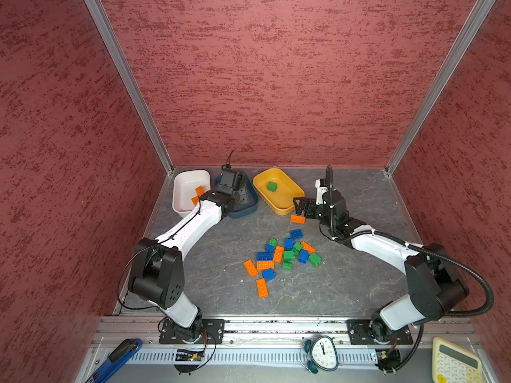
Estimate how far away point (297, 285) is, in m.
0.862
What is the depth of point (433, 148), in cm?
94.9
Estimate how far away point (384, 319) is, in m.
0.643
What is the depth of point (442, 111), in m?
0.903
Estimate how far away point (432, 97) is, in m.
0.939
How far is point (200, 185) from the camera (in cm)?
107.8
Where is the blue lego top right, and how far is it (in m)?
(294, 234), 0.975 m
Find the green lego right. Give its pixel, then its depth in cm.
(314, 258), 89.9 cm
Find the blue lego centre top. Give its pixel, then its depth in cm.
(288, 243), 94.8 cm
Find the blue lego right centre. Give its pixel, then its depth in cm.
(302, 259), 89.6 cm
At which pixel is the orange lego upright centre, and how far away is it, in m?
(279, 250), 0.942 m
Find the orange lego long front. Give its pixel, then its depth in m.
(261, 287), 0.845 m
